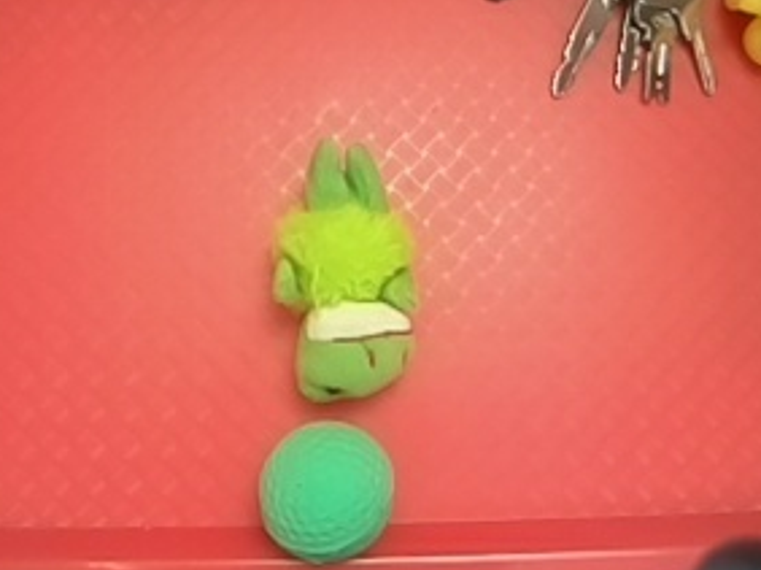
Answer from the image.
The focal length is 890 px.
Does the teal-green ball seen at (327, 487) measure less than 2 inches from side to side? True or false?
true
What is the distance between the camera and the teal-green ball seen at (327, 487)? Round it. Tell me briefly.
Approximately 10 inches.
